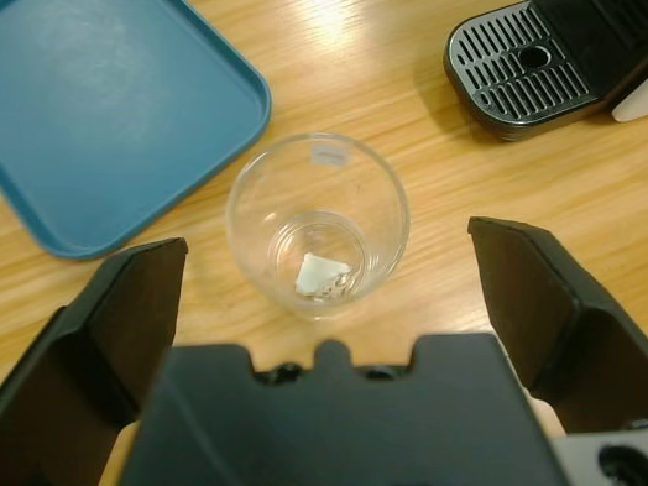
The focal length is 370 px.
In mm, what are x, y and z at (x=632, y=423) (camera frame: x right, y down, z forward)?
(54, 32, 62)

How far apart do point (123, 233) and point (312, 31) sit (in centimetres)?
19.2

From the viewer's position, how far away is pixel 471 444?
0.141 feet

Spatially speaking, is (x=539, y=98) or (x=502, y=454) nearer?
(x=502, y=454)

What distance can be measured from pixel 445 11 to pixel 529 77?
0.091 metres

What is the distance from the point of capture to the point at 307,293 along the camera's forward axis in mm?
216

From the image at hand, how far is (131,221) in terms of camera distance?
22.7 cm

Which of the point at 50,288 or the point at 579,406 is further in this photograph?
the point at 50,288

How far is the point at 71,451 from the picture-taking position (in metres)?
0.069

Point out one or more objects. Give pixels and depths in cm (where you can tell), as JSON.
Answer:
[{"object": "drip grate", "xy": [527, 63], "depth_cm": 23.7}, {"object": "clear glass cup", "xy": [317, 224]}]

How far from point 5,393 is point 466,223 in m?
0.227

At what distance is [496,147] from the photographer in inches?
9.74

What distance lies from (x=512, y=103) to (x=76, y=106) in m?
0.281

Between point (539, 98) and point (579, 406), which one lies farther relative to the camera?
point (539, 98)

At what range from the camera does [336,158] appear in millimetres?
163

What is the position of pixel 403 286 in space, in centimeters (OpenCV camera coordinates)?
(4.8, 2.6, 21.9)

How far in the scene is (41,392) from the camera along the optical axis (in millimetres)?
63

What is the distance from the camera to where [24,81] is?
0.257 metres
